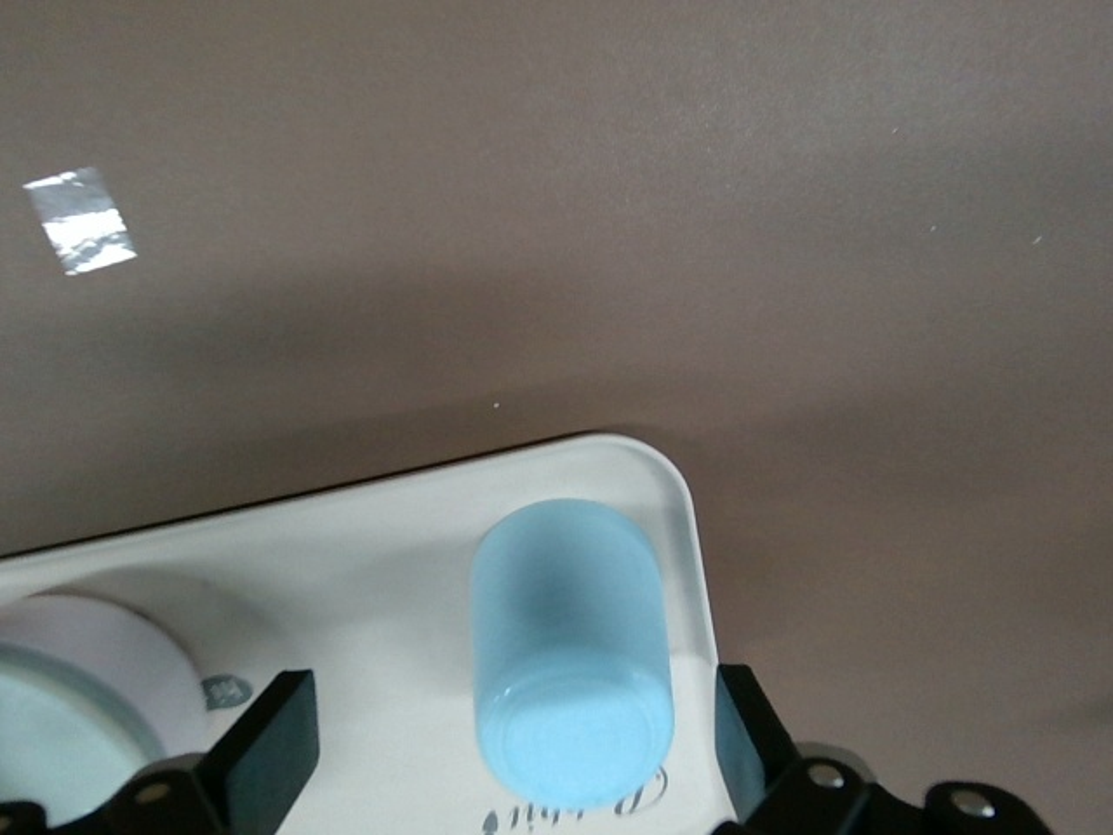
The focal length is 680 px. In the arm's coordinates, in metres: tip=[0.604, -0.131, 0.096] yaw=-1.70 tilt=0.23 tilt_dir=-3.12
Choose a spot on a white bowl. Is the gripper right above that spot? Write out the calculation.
White bowl: pixel (72, 698)
Where the gripper would land: (523, 544)
Gap right in the picture ≈ -0.145 m
Gap up in the picture ≈ -0.035 m
Picture right, in the arm's axes = (cos(yaw), sin(yaw)) = (cos(-1.70), sin(-1.70)) = (-0.129, -0.992)
Picture up, in the arm's axes = (-sin(yaw), cos(yaw)) = (0.992, -0.129)
Move = gap right * picture right + gap up * picture up = -0.145 * (-0.129, -0.992) + (-0.035) * (0.992, -0.129) = (-0.016, 0.148) m
Goal = tip + move = (0.604, -0.131) + (-0.016, 0.148) = (0.588, 0.017) m
Distance to move = sqrt((-0.016)^2 + 0.148^2) = 0.149 m
Lined up (within 0.02 m)? 0.149 >= 0.02, so no
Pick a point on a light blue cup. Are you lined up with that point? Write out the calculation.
Light blue cup: pixel (571, 672)
Where the gripper would land: (523, 544)
Gap right in the picture ≈ 0.014 m
Gap up in the picture ≈ -0.011 m
Picture right, in the arm's axes = (cos(yaw), sin(yaw)) = (cos(-1.70), sin(-1.70)) = (-0.129, -0.992)
Picture up, in the arm's axes = (-sin(yaw), cos(yaw)) = (0.992, -0.129)
Move = gap right * picture right + gap up * picture up = 0.014 * (-0.129, -0.992) + (-0.011) * (0.992, -0.129) = (-0.013, -0.012) m
Goal = tip + move = (0.604, -0.131) + (-0.013, -0.012) = (0.591, -0.143) m
Distance to move = sqrt((-0.013)^2 + (-0.012)^2) = 0.018 m
Lined up (within 0.02 m)? 0.018 < 0.02, so yes
